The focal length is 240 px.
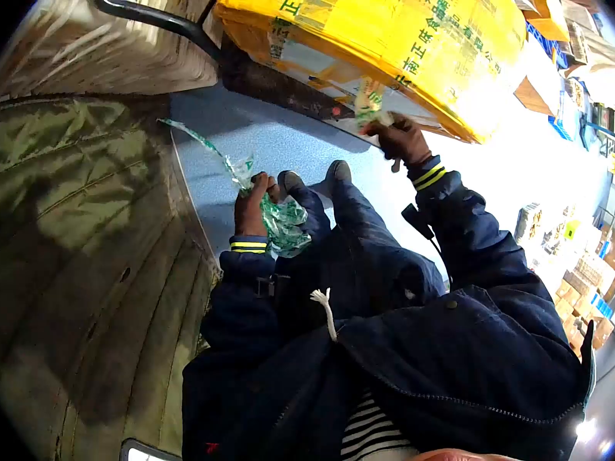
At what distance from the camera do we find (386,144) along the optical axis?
34.7cm

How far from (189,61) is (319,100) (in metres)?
0.527

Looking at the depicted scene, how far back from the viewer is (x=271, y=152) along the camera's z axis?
1.096 meters

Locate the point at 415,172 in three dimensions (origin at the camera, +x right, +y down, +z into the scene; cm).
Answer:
(17.3, -9.4, 34.6)

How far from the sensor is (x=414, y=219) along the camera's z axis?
0.385 m

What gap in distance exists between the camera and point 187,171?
1064 mm

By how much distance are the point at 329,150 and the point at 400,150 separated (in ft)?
2.810

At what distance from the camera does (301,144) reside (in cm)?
110.1

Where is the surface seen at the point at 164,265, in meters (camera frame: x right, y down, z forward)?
(-0.568, 0.139, 0.812)

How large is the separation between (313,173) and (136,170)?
0.841 meters

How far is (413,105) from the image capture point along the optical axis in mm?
368

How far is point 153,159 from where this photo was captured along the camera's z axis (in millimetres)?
856

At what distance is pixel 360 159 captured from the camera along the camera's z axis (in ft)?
3.866

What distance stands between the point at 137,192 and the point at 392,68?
91.4cm

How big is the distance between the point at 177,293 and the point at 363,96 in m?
0.906

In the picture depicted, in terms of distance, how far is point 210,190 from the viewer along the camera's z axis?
1.139m

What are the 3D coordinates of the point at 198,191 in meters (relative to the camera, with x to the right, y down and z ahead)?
(-0.568, -0.202, 1.125)
